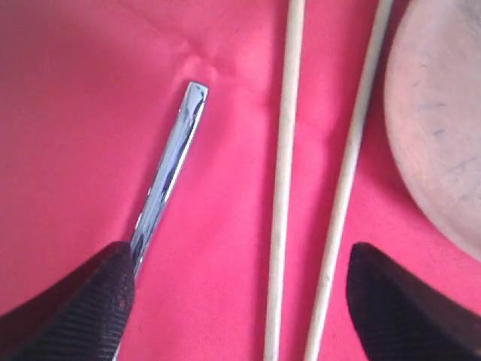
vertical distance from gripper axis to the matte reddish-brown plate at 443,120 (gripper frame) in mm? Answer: Up 38 millimetres
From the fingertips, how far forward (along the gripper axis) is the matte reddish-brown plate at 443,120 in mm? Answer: 44 millimetres
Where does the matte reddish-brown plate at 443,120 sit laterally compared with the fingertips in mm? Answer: Right 81 millimetres
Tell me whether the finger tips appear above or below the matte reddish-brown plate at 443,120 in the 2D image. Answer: Below
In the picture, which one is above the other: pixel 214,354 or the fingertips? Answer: The fingertips
